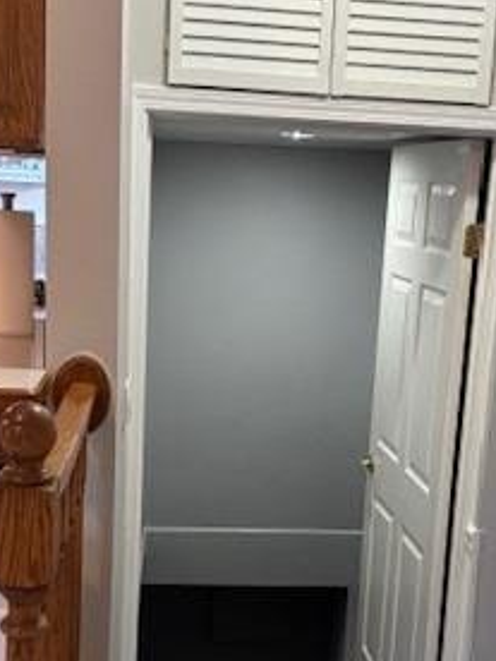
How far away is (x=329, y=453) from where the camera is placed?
5.43 metres

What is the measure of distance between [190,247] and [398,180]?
1354 mm

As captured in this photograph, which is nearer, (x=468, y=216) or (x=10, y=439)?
(x=10, y=439)

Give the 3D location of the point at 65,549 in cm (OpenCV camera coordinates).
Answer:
(-30, 36, 181)

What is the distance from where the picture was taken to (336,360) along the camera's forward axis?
5359 millimetres

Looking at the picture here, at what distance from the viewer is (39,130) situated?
2.64m

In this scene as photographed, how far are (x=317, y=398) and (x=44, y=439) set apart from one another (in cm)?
404

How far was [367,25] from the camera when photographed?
3.14 metres

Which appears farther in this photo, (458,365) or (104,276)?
(458,365)

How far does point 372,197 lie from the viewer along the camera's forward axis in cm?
531

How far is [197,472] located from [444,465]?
212 centimetres

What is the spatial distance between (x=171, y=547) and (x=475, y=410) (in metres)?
2.46

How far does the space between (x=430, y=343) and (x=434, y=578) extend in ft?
2.54

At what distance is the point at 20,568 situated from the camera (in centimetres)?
138

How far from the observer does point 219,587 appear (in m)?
5.54

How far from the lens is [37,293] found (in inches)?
145

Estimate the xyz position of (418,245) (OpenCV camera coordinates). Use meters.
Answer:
(0.59, -0.29, 3.91)

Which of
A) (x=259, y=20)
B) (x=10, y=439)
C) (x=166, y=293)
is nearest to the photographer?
(x=10, y=439)

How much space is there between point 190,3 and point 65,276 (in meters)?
1.08

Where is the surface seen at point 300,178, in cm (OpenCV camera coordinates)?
(25, -69, 526)

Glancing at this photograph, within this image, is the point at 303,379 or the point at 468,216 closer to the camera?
the point at 468,216

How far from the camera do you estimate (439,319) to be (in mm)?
3597

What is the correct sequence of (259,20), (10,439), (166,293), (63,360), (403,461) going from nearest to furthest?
(10,439) → (63,360) → (259,20) → (403,461) → (166,293)
